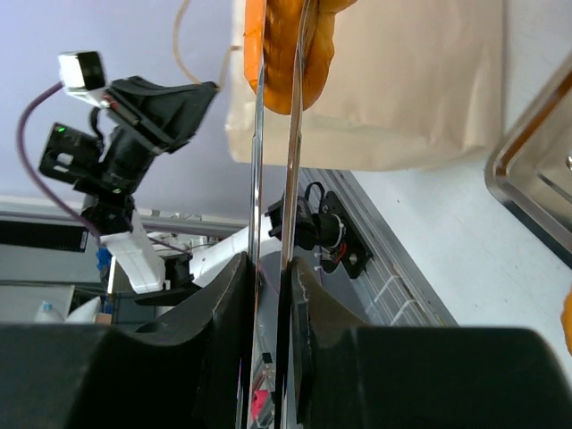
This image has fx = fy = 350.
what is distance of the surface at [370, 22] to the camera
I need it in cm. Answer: 32.2 cm
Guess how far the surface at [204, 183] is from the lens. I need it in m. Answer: 0.899 m
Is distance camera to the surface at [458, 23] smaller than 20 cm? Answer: no
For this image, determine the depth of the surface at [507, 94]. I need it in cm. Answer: 39.7 cm
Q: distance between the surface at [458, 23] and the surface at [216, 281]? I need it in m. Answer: 0.386 m
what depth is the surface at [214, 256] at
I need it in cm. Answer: 66.4 cm
